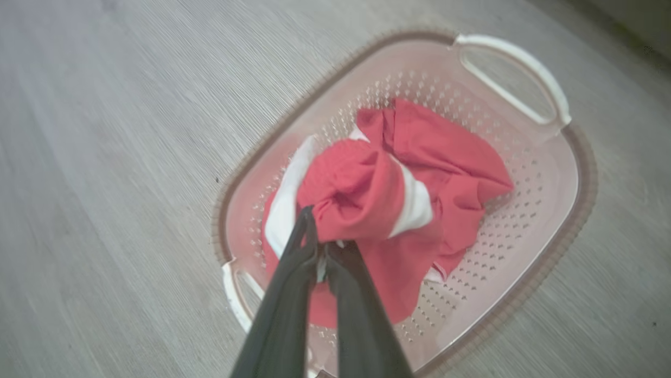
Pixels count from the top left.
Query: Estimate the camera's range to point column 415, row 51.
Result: About 9.8 in
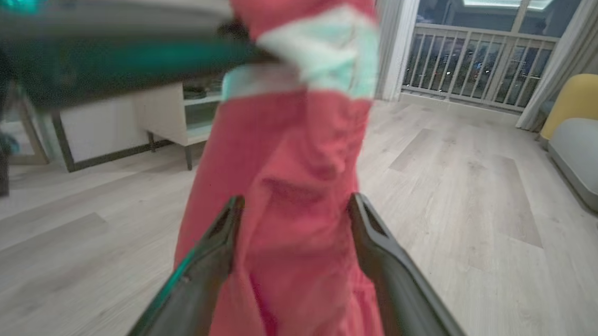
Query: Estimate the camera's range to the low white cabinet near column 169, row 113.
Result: About 48.6 in
